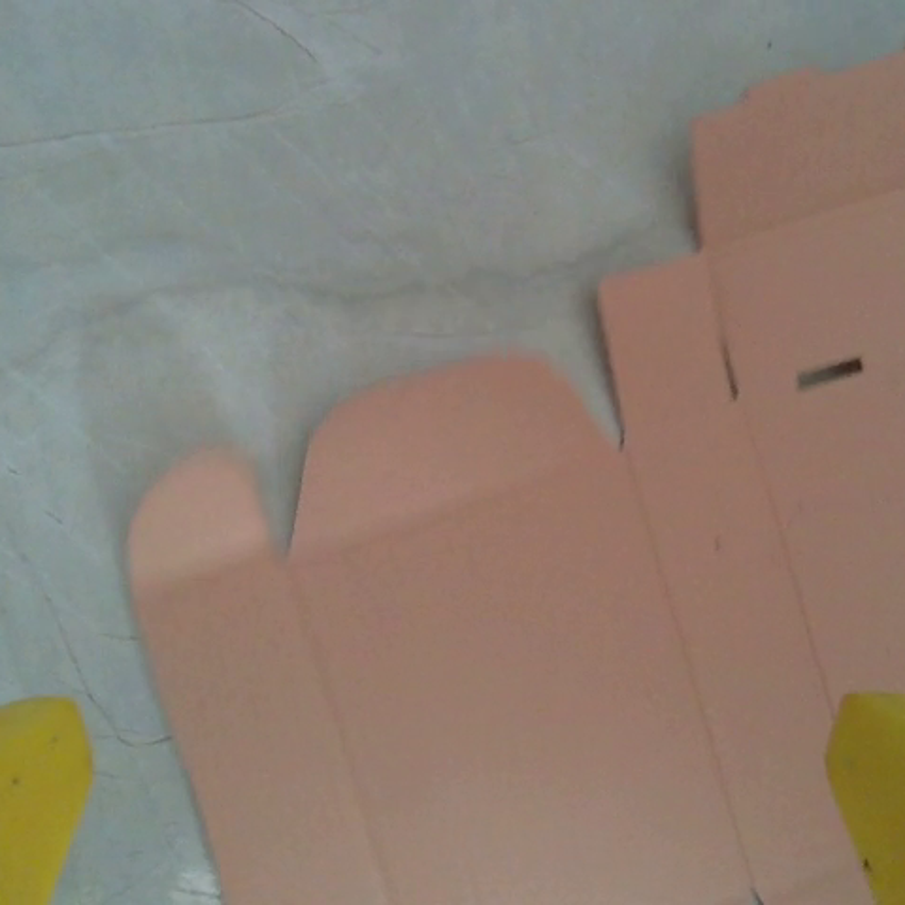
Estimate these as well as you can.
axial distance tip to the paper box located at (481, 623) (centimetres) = 9.9
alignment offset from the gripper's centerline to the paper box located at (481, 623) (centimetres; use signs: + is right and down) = [+0.8, +6.2]
